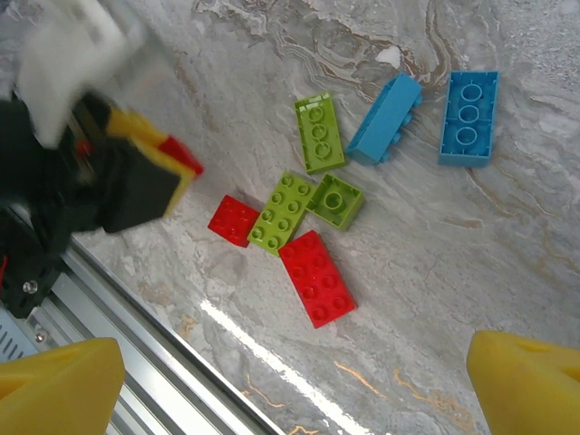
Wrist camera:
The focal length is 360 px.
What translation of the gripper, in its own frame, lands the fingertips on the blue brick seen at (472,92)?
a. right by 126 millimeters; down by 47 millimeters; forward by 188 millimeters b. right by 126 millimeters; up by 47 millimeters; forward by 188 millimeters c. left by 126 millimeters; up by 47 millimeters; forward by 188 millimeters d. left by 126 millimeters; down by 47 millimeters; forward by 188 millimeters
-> b. right by 126 millimeters; up by 47 millimeters; forward by 188 millimeters
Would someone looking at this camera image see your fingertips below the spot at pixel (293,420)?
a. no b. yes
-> a. no
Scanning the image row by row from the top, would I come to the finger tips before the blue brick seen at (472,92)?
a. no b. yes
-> a. no
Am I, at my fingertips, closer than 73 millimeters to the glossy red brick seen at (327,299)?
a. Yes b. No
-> b. No
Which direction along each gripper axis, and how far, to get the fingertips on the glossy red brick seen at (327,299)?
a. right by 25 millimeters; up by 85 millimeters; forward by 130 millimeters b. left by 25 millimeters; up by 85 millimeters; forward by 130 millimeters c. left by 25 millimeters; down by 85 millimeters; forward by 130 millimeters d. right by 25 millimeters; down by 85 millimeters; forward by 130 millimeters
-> d. right by 25 millimeters; down by 85 millimeters; forward by 130 millimeters
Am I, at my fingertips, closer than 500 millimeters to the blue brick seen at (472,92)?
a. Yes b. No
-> a. Yes
